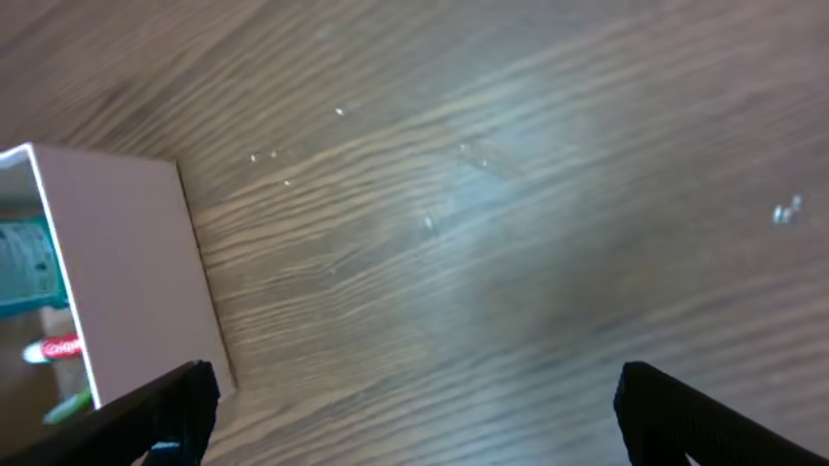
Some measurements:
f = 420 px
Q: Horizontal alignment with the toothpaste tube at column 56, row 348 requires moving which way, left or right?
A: It's left for the toothpaste tube at column 56, row 348.
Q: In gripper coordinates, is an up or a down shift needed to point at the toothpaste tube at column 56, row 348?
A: The gripper should go down.
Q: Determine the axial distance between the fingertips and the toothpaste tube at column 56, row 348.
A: 19.6 centimeters.
